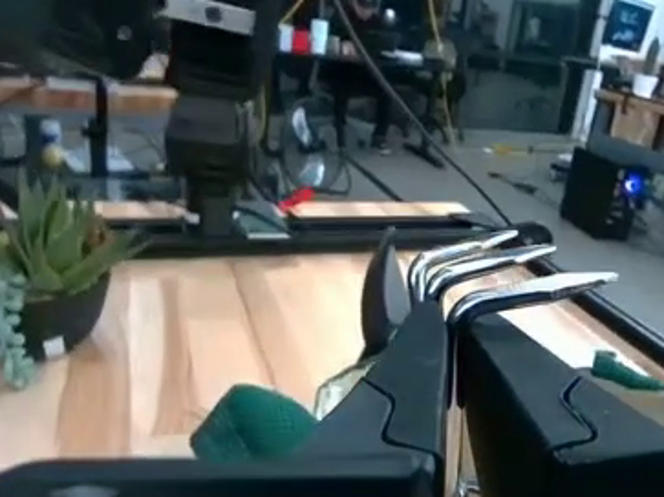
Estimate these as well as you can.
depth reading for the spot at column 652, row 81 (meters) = 3.51
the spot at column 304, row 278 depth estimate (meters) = 0.63
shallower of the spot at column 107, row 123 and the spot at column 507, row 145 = spot at column 107, row 123
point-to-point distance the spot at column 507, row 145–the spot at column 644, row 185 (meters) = 1.77
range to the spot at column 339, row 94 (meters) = 4.28
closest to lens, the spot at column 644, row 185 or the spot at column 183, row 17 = spot at column 183, row 17
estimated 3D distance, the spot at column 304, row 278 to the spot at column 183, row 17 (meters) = 0.42
